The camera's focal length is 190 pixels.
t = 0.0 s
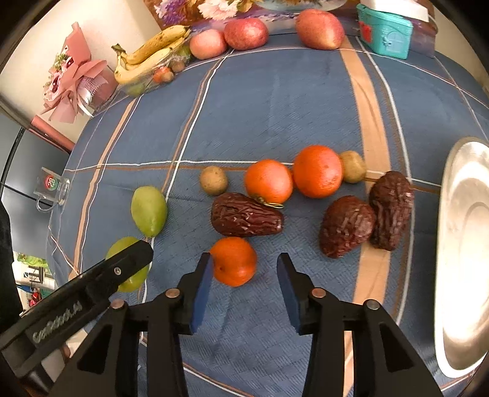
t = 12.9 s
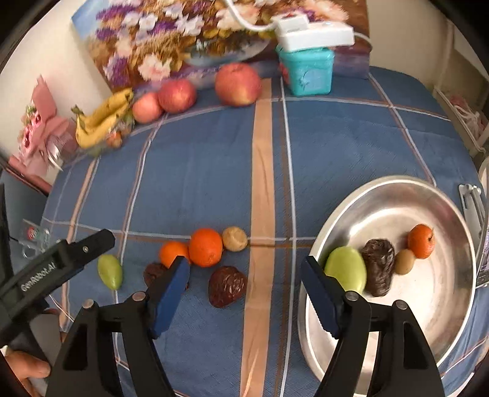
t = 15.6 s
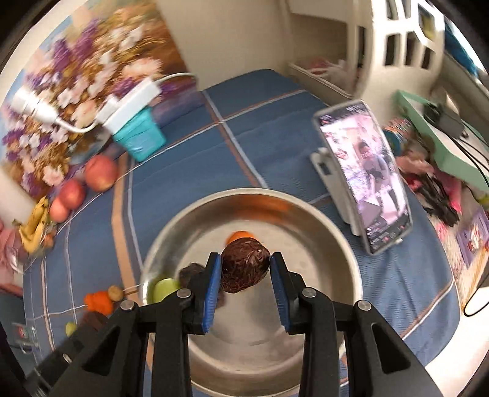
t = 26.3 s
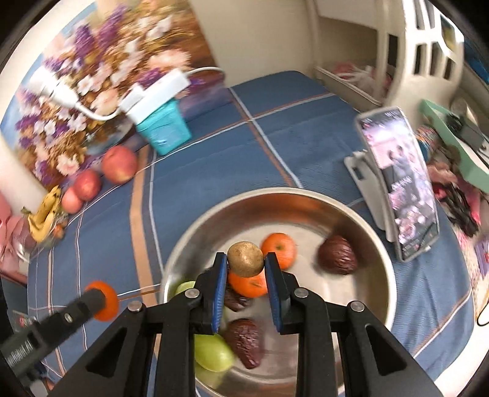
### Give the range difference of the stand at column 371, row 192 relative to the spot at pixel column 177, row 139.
-11.7 centimeters

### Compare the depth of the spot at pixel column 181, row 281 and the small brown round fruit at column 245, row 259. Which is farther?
the spot at pixel column 181, row 281

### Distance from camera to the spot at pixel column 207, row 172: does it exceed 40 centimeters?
no

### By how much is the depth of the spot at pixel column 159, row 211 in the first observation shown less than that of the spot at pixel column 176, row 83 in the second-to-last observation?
12.9 centimeters

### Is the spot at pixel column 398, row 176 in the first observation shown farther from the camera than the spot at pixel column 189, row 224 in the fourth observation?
no

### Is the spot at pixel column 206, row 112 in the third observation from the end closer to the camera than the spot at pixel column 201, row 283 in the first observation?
no

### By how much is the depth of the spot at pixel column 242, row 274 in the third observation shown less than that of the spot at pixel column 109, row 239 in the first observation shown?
9.3 centimeters

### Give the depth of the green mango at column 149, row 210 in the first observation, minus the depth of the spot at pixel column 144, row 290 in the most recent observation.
-5.1 centimeters

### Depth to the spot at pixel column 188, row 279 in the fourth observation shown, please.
18.8 centimeters

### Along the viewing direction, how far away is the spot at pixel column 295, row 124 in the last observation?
26.9 centimeters

